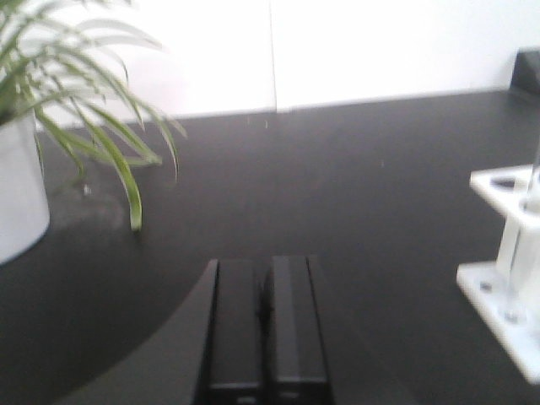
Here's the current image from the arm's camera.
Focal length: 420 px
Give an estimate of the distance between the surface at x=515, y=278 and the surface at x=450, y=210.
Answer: approx 14.7 centimetres
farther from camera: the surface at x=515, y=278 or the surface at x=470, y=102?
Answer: It's the surface at x=470, y=102.
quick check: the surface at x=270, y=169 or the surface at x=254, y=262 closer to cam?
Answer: I'd say the surface at x=254, y=262.
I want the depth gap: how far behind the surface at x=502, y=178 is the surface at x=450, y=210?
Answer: Just about 13.5 centimetres.
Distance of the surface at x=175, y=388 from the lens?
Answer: That's 6.5 centimetres.
